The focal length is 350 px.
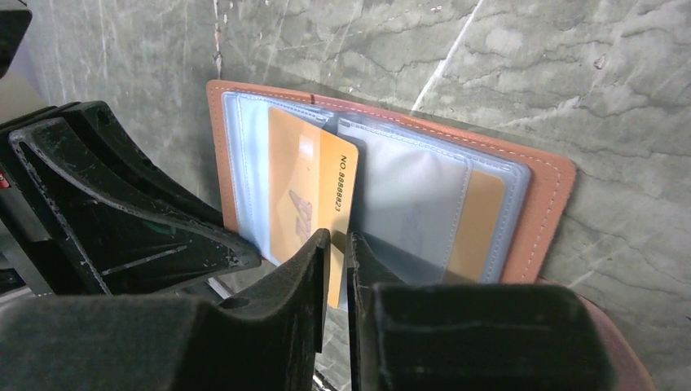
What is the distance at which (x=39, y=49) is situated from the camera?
45.4cm

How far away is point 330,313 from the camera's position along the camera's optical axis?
20.0cm

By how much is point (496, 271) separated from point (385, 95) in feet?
0.244

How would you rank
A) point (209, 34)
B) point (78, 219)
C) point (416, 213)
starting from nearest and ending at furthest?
point (416, 213) < point (78, 219) < point (209, 34)

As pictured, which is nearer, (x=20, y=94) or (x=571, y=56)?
(x=571, y=56)

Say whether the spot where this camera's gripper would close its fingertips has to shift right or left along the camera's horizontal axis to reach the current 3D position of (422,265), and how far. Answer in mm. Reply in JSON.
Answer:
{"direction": "right", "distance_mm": 33}

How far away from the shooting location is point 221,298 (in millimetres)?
290

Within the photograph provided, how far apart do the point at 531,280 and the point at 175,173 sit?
0.874 ft

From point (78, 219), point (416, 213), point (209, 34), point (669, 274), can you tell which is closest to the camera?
point (669, 274)

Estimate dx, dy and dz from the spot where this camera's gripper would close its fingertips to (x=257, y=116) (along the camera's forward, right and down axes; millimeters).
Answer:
(20, -39, -56)

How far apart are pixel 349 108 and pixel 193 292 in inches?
9.11

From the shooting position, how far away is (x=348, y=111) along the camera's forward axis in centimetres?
14.5

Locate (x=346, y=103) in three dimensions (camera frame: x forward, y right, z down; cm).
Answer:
(14.5, -0.2, -3.7)

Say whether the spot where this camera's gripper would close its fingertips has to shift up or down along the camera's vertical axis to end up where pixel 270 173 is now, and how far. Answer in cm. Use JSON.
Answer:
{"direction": "up", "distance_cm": 2.8}

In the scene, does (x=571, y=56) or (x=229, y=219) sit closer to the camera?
(x=571, y=56)

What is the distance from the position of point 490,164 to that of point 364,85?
0.188 feet

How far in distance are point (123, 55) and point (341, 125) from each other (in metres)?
0.245

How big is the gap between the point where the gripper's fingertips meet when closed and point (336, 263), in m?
0.016

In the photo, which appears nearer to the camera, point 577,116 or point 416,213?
point 577,116

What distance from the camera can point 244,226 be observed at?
200 millimetres

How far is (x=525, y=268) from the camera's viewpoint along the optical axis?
114 millimetres

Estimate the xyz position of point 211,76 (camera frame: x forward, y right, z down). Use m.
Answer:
(0.207, -0.083, -0.069)

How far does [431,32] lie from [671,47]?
0.061 m

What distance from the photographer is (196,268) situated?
0.644 feet

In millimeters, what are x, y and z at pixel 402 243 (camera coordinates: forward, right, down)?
(142, 20, 20)

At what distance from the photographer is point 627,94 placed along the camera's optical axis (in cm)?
8.7

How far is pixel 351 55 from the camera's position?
13.8 centimetres
